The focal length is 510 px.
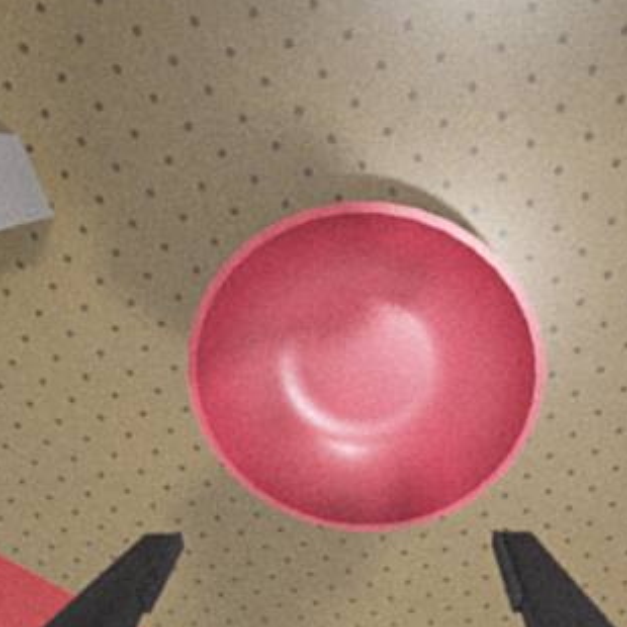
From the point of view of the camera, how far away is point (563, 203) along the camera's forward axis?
19.2 centimetres

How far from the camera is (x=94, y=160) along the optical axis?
212 millimetres

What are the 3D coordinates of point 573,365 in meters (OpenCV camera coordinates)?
(0.112, 0.023, 0.207)

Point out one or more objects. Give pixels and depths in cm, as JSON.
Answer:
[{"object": "bowl", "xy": [367, 367], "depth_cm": 21.5}]

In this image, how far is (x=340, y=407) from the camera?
0.727 feet

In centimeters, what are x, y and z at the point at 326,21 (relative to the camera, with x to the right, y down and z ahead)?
(0.7, -9.5, 18.9)

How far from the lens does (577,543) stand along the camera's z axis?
230 millimetres

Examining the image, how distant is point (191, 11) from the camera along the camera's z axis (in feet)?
0.64

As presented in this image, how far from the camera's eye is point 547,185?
0.19 metres

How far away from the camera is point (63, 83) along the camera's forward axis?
0.675ft

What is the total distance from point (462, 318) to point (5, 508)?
0.24 m

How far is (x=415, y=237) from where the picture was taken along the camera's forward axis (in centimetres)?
18.3
